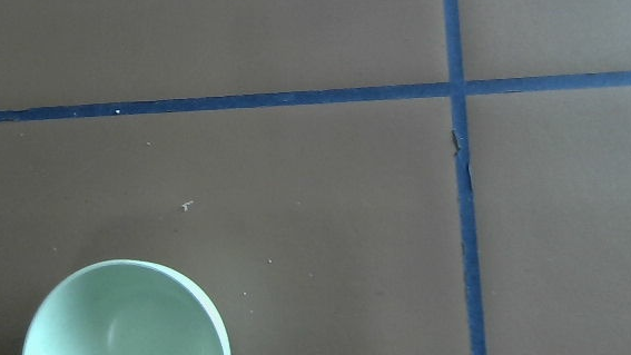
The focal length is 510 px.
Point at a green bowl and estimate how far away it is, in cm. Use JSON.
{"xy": [124, 321], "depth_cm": 36.8}
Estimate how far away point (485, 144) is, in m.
0.356
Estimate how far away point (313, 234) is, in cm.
36.6
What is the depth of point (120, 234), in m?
0.385
